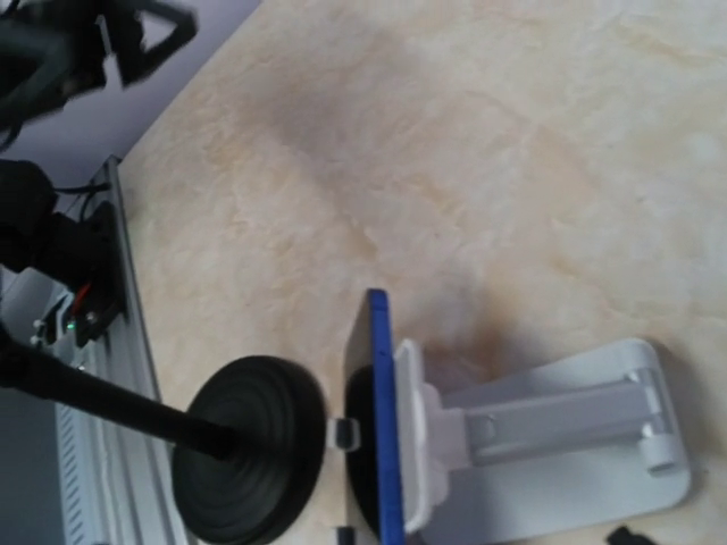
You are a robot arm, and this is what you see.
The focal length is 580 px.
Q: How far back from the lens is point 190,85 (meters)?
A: Around 0.665m.
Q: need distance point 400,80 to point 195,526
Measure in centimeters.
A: Around 31.8cm.
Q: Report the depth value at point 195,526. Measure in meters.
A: I'd say 0.301m.
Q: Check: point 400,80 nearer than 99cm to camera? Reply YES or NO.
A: YES
